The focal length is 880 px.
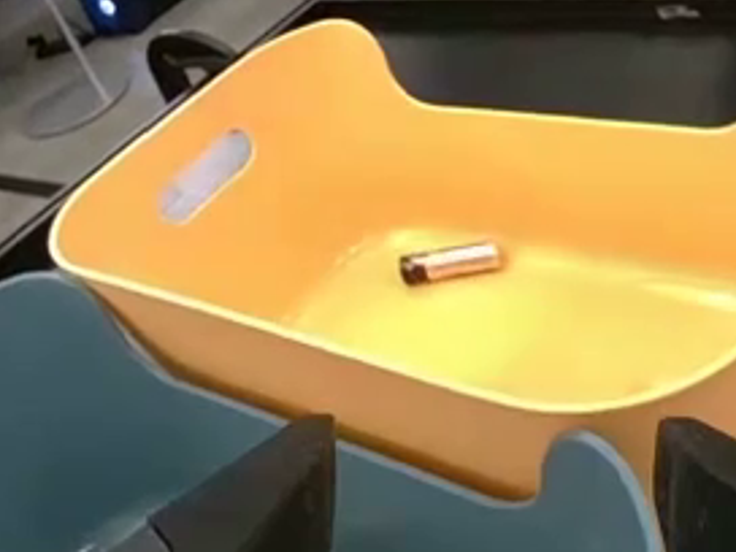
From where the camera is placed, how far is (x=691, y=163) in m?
0.352

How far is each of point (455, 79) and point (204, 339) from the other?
0.386 meters

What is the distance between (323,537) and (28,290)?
0.825ft

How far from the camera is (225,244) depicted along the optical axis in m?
0.422

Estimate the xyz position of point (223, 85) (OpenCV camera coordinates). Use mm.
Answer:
(-66, -88, 411)

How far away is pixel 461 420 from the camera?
220mm

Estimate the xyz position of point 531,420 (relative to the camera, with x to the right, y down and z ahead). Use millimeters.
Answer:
(38, 34, 202)

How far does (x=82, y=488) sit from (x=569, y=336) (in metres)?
0.213

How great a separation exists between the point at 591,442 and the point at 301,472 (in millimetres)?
122

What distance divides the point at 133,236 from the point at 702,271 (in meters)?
0.246

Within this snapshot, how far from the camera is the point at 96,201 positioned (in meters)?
0.372

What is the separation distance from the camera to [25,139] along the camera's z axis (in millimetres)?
3463

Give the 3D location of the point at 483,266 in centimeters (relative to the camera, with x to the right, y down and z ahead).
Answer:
(5.6, -0.4, 42.6)

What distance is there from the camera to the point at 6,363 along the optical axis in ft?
1.074

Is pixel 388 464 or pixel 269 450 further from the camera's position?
pixel 388 464

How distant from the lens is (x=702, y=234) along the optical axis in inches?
14.39

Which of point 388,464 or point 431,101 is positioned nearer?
point 388,464

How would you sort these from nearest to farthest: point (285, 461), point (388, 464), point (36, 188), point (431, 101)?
1. point (285, 461)
2. point (388, 464)
3. point (431, 101)
4. point (36, 188)

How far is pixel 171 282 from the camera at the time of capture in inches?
15.66

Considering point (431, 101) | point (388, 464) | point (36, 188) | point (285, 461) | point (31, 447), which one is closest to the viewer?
point (285, 461)

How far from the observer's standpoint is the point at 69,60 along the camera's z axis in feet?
13.290

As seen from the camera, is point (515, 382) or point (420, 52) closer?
point (515, 382)
